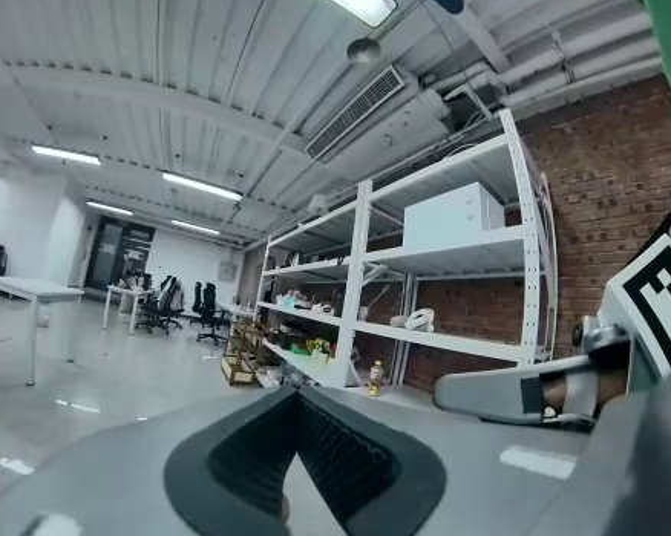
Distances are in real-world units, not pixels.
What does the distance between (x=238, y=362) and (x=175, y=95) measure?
3.12m

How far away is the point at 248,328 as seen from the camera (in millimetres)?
2714

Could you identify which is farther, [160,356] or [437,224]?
[160,356]

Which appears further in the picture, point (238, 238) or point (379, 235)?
point (238, 238)

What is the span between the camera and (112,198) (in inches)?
145.88

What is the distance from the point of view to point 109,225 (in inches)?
166.24

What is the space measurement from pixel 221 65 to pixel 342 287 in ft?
8.03

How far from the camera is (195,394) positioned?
1752 mm

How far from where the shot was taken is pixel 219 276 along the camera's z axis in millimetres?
5538

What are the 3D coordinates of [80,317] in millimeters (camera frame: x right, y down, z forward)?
(-4508, 904, 2537)

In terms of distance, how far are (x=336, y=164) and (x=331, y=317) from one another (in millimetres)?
1620

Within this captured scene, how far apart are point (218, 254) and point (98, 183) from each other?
339.3cm

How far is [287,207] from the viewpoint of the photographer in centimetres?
436.2

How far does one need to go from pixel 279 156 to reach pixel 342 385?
271.1 cm

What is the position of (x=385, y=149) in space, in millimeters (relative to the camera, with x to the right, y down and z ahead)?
(480, -1079, 2004)

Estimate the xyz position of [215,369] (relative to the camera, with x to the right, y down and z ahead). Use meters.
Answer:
(-1.526, 1.347, 2.564)

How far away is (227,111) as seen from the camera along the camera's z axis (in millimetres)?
1866

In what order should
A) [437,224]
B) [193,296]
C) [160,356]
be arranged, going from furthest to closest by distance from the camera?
[193,296] > [160,356] > [437,224]

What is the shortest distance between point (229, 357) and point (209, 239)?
12.257 ft

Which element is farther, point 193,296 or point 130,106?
point 193,296

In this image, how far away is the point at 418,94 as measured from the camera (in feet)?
4.64

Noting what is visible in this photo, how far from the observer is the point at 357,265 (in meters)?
1.47

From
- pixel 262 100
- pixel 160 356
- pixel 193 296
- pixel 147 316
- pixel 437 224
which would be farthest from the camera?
pixel 193 296
